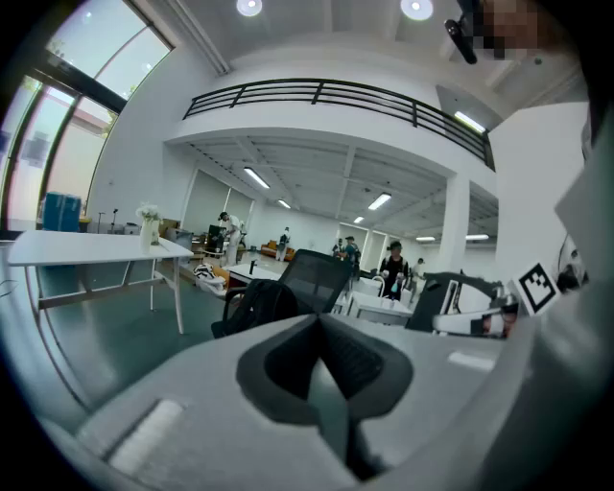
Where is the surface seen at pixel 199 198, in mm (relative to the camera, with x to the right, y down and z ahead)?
(-3429, -1395, 3587)

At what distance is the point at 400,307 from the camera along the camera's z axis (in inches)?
62.76

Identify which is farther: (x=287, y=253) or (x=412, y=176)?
(x=287, y=253)

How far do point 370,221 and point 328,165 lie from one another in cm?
317.0

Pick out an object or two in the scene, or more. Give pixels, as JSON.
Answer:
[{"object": "railed mezzanine", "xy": [326, 91]}]

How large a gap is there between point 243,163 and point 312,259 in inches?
146.06

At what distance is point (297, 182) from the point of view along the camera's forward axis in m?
4.08

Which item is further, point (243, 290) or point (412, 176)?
point (412, 176)

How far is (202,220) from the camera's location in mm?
3957

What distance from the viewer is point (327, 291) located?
81.6 cm

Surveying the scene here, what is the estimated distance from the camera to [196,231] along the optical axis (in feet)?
12.47

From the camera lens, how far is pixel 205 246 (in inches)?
156.26

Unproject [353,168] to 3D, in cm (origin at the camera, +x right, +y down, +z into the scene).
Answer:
(78.9, -150.3, 261.4)

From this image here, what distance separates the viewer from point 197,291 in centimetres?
168.0

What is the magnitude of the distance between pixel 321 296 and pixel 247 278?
1.15m

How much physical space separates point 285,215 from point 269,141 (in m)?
3.36

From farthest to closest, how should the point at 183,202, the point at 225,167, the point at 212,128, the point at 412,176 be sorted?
1. the point at 225,167
2. the point at 183,202
3. the point at 412,176
4. the point at 212,128

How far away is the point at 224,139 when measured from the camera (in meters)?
2.37
